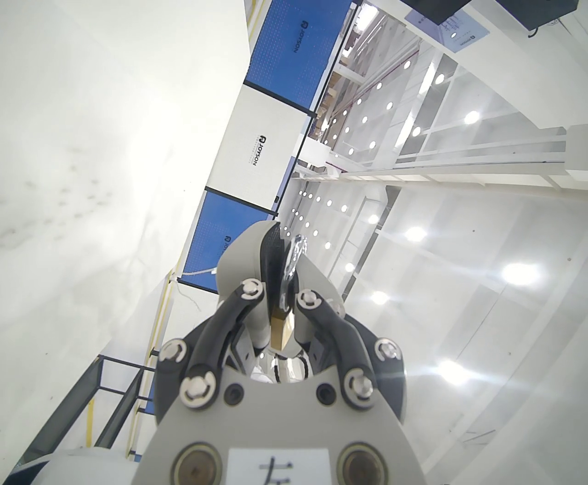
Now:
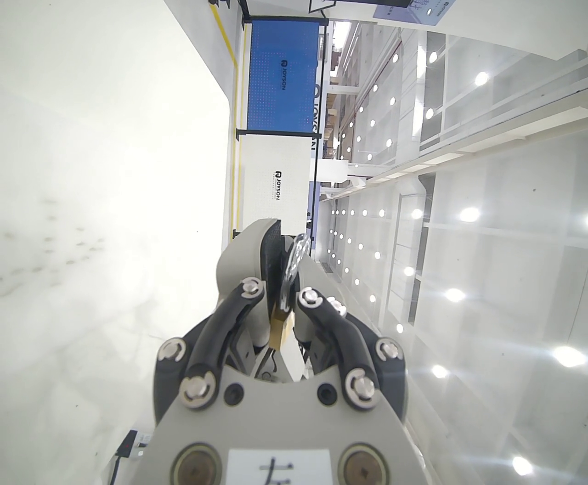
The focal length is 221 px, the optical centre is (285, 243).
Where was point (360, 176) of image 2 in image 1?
[337, 167]
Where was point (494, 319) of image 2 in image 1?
[403, 325]
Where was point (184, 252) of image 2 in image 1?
[169, 210]
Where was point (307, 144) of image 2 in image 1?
[299, 119]
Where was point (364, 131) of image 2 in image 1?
[354, 124]
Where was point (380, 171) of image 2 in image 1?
[355, 169]
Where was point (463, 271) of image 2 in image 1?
[393, 280]
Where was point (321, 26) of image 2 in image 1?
[354, 3]
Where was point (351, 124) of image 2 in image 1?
[345, 112]
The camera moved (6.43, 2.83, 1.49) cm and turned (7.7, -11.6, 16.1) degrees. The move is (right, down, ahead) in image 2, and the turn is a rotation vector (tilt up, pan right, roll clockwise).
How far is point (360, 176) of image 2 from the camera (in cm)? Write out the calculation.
In image 1: (337, 167)
Lens distortion: small
Without the rotation = (337, 167) rotated by (-7.7, 11.6, -16.1) degrees = (363, 177)
Parallax in x = 363 - 360 = 3 px, too small to triangulate
Depth ~ 582.0 cm
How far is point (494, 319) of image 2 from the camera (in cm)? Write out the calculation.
In image 1: (403, 325)
Lens distortion: too large to triangulate
Depth ~ 318.6 cm
